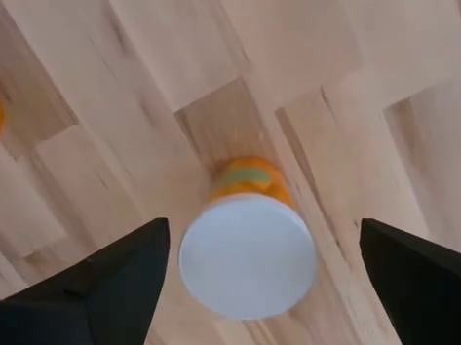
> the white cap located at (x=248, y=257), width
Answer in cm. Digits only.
4.4
